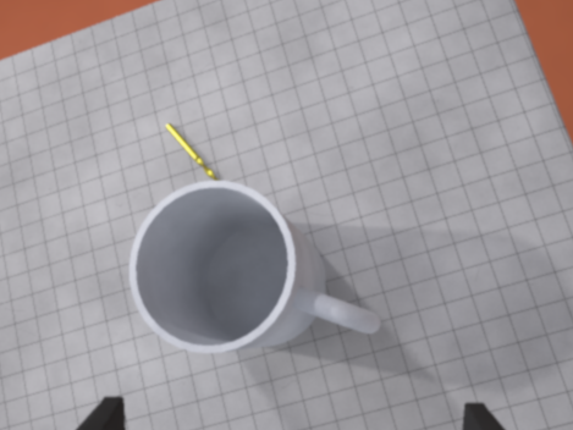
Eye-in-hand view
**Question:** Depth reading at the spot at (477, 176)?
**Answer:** Its depth is about 0.314m.

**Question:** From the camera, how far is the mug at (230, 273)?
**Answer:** 0.328m.

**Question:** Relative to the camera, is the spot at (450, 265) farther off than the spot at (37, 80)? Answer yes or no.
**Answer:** no

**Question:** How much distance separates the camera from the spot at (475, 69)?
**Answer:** The camera is 0.326m from the spot at (475, 69).

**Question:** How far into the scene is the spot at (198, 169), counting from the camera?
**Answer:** The spot at (198, 169) sits about 0.349m away.

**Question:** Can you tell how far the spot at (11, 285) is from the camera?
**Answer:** It's 0.360m away.

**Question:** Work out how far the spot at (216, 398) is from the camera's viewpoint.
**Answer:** Roughly 0.319m.

